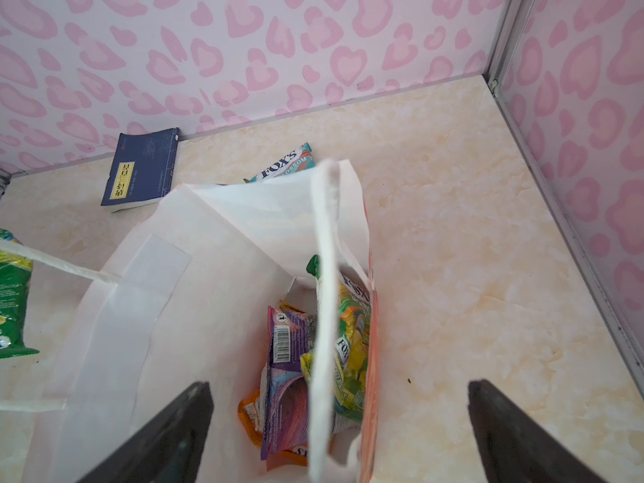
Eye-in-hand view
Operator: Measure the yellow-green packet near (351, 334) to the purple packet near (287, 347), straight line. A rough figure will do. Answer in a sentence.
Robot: The actual distance between the yellow-green packet near (351, 334) and the purple packet near (287, 347) is close to 75mm.
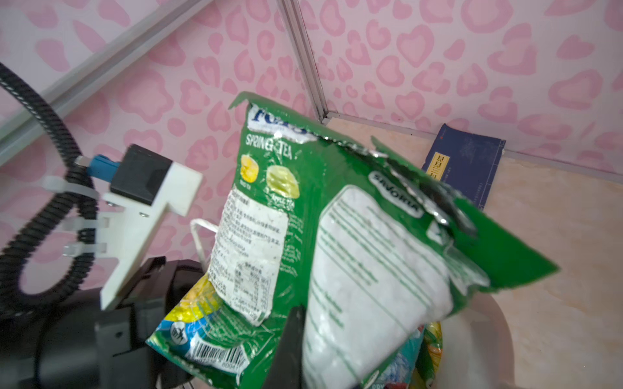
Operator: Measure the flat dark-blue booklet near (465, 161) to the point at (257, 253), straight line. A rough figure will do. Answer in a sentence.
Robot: The actual distance between the flat dark-blue booklet near (465, 161) and the point at (257, 253) is close to 516mm.
